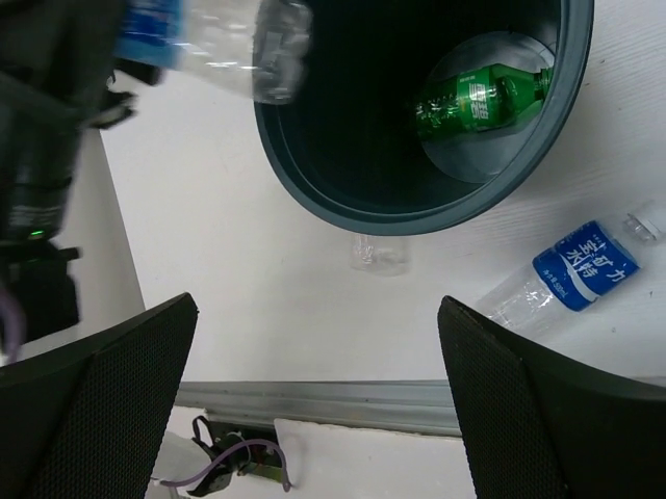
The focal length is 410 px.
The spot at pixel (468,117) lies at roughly 42 cm from the camera.
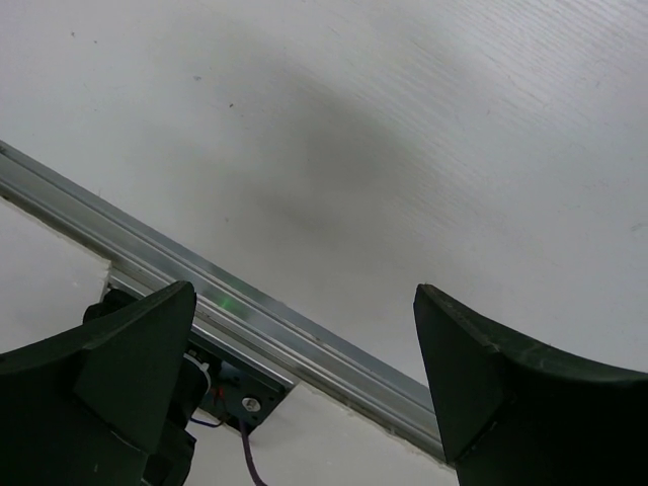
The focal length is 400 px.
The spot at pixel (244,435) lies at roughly 43 cm from the camera.
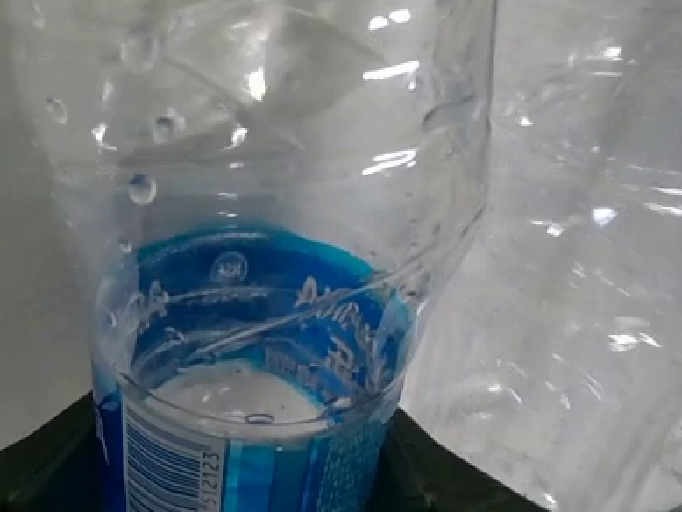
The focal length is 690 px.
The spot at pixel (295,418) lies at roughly 10 cm from the camera.
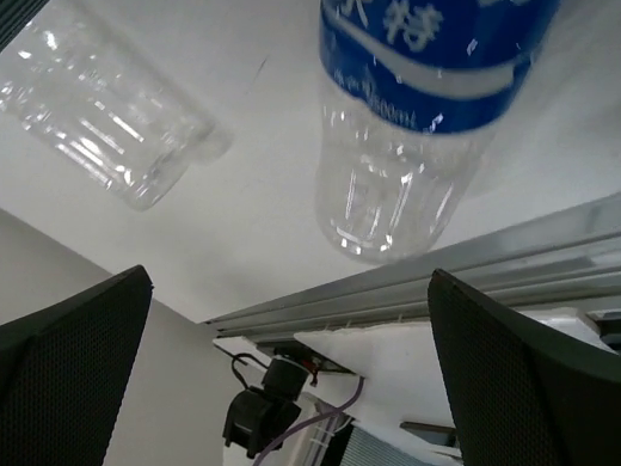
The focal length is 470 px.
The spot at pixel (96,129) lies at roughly 39 cm from the camera.
